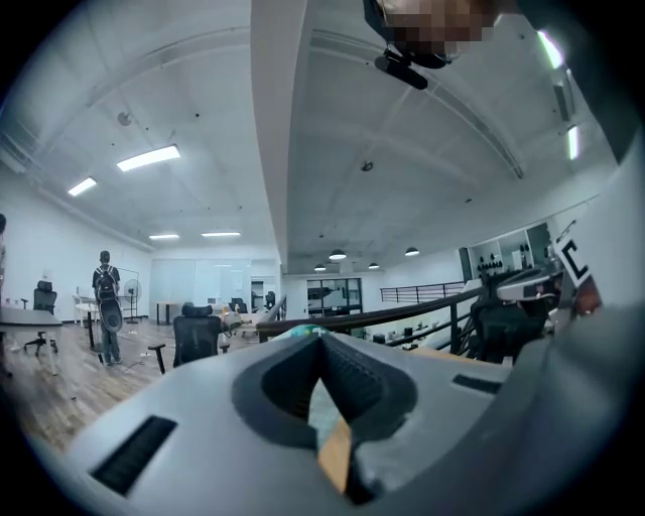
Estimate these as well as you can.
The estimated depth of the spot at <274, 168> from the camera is 113 centimetres.
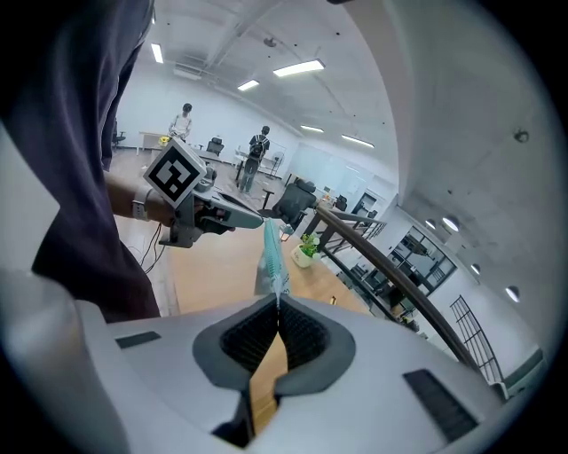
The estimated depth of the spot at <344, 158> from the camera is 445 centimetres.
